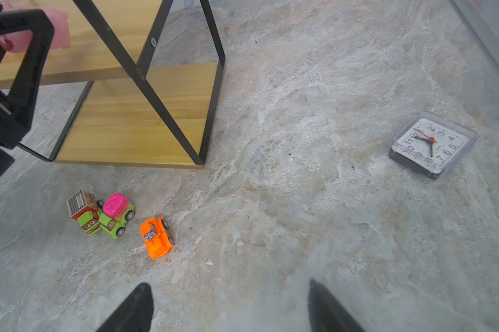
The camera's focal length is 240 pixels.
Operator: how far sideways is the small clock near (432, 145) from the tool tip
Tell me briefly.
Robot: Approximately 22.3 cm to the right.
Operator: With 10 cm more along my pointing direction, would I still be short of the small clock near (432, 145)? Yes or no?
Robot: Yes.
